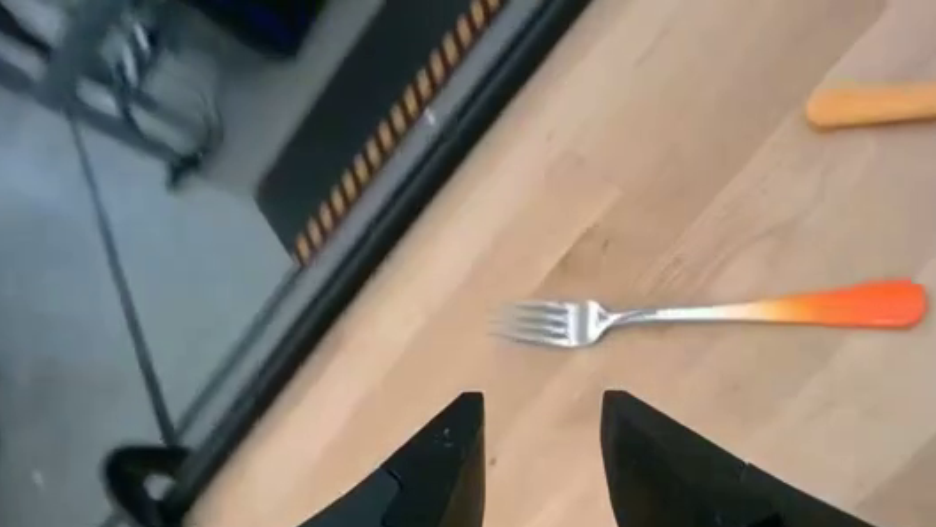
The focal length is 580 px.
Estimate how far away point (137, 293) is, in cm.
233.4
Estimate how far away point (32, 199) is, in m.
3.159
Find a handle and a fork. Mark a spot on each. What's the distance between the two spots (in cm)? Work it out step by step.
Handle: at (897, 103), depth ≈ 25.7 cm
Fork: at (873, 304), depth ≈ 24.4 cm
Difference across the image ≈ 9.3 cm
Depth difference = 25.7 − 24.4 = 1.3 cm
Total distance = √(difference across the image² + depth difference²) = √(9.3² + 1.3²) = 9.4 cm
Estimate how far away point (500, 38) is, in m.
0.390
